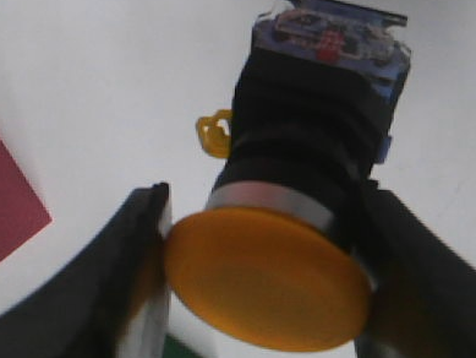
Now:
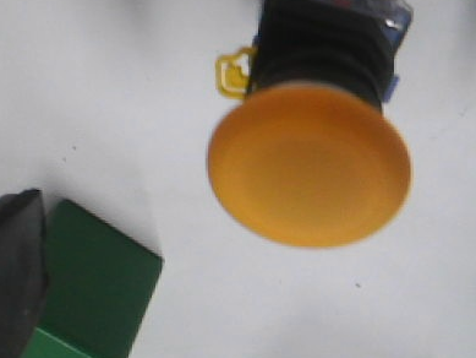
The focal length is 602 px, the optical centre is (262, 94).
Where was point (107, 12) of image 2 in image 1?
[165, 134]
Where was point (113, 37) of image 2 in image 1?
[169, 153]
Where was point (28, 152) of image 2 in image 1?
hidden
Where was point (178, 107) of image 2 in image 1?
hidden
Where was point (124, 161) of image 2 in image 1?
hidden
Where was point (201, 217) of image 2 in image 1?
hidden
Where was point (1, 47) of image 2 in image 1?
[85, 171]
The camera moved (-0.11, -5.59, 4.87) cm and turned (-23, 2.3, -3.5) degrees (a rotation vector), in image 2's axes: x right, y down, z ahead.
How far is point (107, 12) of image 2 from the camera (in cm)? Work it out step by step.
Match in image 1: (165, 134)
Lens distortion: small
Corrected for the turn = (165, 134) rotated by (23, -2.3, 3.5) degrees = (139, -124)
Disparity in y = -124 - 12 = -136 px
Pixels from centre = -124 - 94 = -218 px
Depth = (focal length * move down - pixels from centre * move ahead) / disparity = (602 * (-5.59) - (-218) * 4.87) / (-136) = (-3365.18 - (-1061.66)) / (-136) = -2303.52 / (-136) = 16.9 cm
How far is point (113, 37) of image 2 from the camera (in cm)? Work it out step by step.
Match in image 1: (169, 153)
Lens distortion: small
Corrected for the turn = (169, 153) rotated by (23, -2.3, 3.5) degrees = (143, -102)
Disparity in y = -102 - 37 = -139 px
Pixels from centre = -102 - 94 = -196 px
Depth = (focal length * move down - pixels from centre * move ahead) / disparity = (602 * (-5.59) - (-196) * 4.87) / (-139) = (-3365.18 - (-954.52)) / (-139) = -2410.66 / (-139) = 17.3 cm
